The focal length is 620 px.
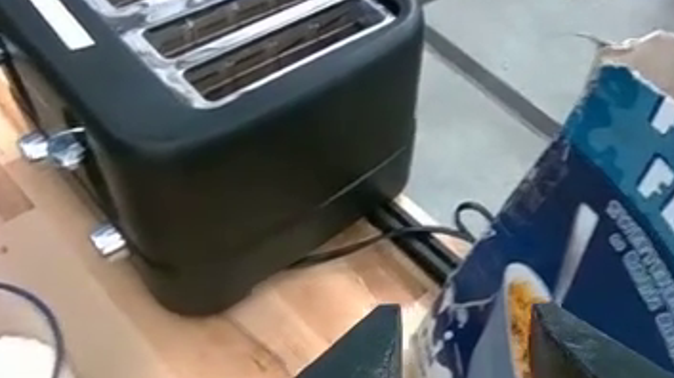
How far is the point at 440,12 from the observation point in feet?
7.245

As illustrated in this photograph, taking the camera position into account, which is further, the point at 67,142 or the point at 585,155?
the point at 67,142

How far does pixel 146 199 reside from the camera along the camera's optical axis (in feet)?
1.150

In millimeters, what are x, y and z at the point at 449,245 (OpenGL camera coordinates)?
(88, -43, -477)

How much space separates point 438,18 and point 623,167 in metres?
2.032

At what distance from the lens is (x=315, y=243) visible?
46.9cm

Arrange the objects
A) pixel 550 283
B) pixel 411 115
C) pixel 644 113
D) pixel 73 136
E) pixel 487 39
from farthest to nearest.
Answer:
1. pixel 487 39
2. pixel 411 115
3. pixel 73 136
4. pixel 550 283
5. pixel 644 113

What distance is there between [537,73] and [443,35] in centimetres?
34.0

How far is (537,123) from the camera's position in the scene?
6.141 ft

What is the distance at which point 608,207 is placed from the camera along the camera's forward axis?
0.259m

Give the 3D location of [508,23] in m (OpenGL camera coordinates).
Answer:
(0.608, 0.582, -2.192)

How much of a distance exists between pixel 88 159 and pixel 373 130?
0.571ft

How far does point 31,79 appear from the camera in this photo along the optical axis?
40.3cm

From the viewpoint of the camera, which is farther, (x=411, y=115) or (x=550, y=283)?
(x=411, y=115)

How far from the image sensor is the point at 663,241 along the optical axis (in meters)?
0.231

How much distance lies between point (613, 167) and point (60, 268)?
0.383 m

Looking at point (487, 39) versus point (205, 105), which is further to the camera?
point (487, 39)

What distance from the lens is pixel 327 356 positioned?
8.5 centimetres

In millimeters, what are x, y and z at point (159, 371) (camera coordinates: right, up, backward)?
(-115, -120, -422)

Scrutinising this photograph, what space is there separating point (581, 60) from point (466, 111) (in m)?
0.518

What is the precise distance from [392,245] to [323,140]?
0.426ft

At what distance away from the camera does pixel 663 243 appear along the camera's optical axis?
23.1 cm

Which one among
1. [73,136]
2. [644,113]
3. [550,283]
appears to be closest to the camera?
[644,113]
